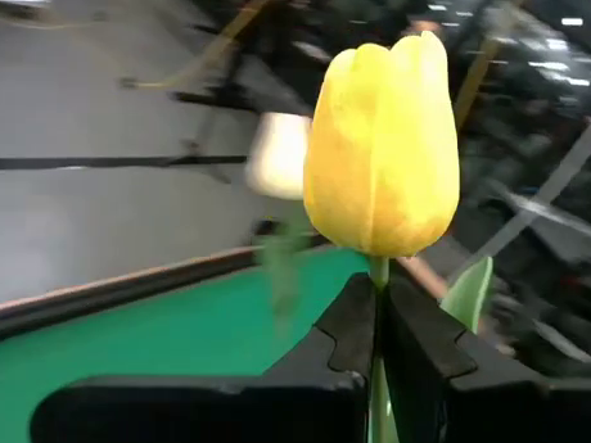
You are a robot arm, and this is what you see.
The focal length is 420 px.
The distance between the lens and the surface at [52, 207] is 67.0 inches.
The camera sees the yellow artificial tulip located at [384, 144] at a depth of 3.3 inches.
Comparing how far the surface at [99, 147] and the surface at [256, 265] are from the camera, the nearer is the surface at [256, 265].
